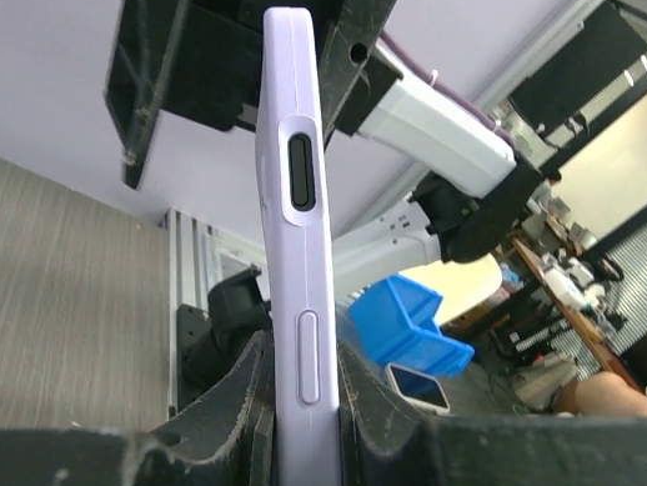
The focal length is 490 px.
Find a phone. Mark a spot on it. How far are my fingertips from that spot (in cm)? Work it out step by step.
Where the fingertips would meet: pixel (304, 343), depth ≈ 14.9 cm
Phone: pixel (291, 171), depth ≈ 10.9 cm
Forward = object depth − fingertip depth = 10.9 − 14.9 = -4.0 cm
Right of the fingertips ≈ -0.2 cm
Down from the fingertips ≈ -4.3 cm
Distance = √(forward² + right² + down²) = √((-4.0)² + (-0.2)² + (-4.3)²) = 5.9 cm
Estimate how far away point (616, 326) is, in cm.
329.6
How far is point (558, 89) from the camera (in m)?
0.864
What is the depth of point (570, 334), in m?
3.817
